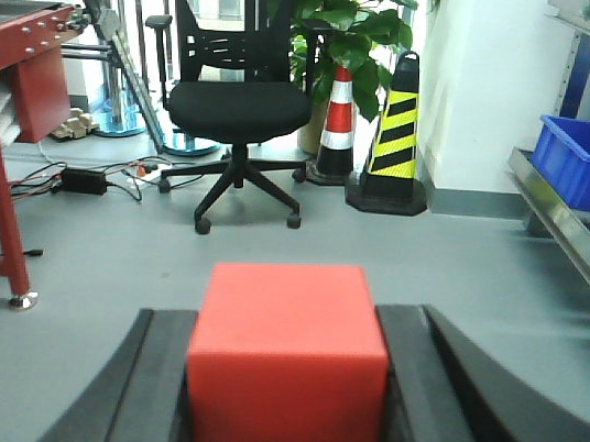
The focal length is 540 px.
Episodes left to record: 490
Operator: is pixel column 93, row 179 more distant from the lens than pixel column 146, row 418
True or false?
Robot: True.
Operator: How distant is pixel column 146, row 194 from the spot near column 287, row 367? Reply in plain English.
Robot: The segment joining the spot near column 287, row 367 and pixel column 146, row 194 has a length of 7.4ft.
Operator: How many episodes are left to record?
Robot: 490 episodes
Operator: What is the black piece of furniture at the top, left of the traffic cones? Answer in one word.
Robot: Chair
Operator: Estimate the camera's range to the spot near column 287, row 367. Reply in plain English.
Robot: Looking through the camera, the spot near column 287, row 367 is about 0.3ft away.
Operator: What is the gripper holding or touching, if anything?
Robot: A red block
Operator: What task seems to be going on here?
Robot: Moving an object with a gripper
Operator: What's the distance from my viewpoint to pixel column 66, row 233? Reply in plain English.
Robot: In this image, the depth of pixel column 66, row 233 is roughly 6.4ft.
